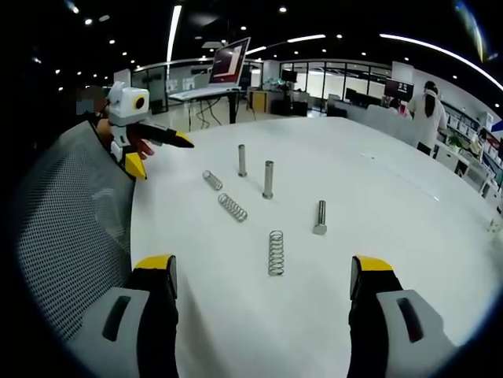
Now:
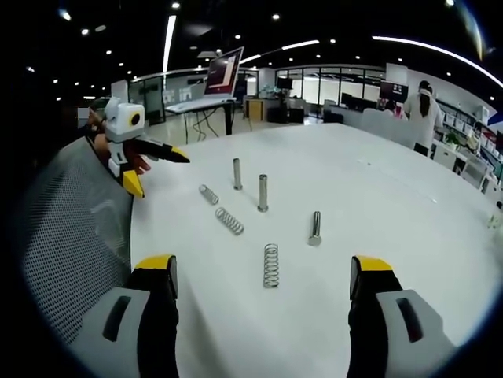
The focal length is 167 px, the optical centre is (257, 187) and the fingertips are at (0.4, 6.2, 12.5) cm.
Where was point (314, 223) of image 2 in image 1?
[319, 212]
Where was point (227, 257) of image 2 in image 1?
[230, 243]
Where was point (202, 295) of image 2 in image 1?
[200, 289]
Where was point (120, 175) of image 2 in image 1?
[123, 157]
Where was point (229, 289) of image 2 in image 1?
[232, 277]
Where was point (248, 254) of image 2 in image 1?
[252, 242]
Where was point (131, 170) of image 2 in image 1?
[134, 152]
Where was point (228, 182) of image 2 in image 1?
[232, 168]
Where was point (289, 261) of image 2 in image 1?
[294, 248]
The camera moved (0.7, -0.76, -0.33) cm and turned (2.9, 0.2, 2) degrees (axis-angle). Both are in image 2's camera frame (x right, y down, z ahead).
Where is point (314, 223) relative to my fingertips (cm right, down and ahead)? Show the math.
In image 1: (319, 212)
Lens distortion: small
Corrected for the turn = (319, 212) rotated by (-2.9, -0.2, -2) degrees = (320, 218)
Disparity in x = 320 - 314 = 6 px, too small to triangulate
Estimated depth ≈ 22.3 cm
Right of the camera ≈ 8.0 cm
Down from the camera ≈ 5.2 cm
Offset = (right, down, depth) - fingertips = (8.0, 5.2, 22.3) - (0.4, 6.2, 12.5) = (7.6, -1.0, 9.8) cm
Between the fingers? no
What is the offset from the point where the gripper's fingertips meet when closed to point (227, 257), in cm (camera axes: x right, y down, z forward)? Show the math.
In image 1: (230, 243)
Lens distortion: small
Corrected for the turn = (230, 243) rotated by (-2.9, -0.2, -2) degrees = (231, 254)
Disparity in x = 231 - 227 = 4 px, too small to triangulate
Estimated depth ≈ 18.5 cm
Right of the camera ≈ -3.6 cm
Down from the camera ≈ 8.4 cm
Offset = (right, down, depth) - fingertips = (-3.6, 8.4, 18.5) - (0.4, 6.2, 12.5) = (-4.0, 2.2, 6.0) cm
Between the fingers? no
